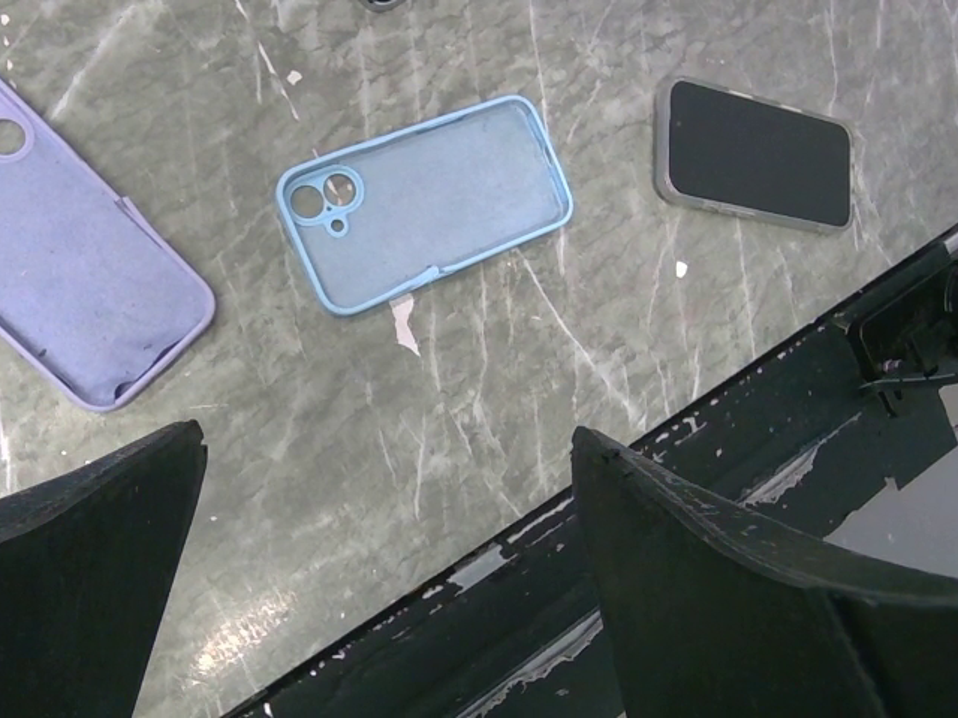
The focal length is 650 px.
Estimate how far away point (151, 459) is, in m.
0.122
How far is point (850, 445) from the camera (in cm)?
41.0
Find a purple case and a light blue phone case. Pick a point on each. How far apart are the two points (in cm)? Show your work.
Purple case: at (39, 246), depth ≈ 27.9 cm
Light blue phone case: at (440, 193), depth ≈ 33.7 cm
Difference in the image plane ≈ 18.1 cm
Depth difference = 33.7 - 27.9 = 5.8 cm
Distance = √(difference in the image plane² + depth difference²) = √(18.1² + 5.8²) = 19.0 cm
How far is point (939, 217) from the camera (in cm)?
45.8
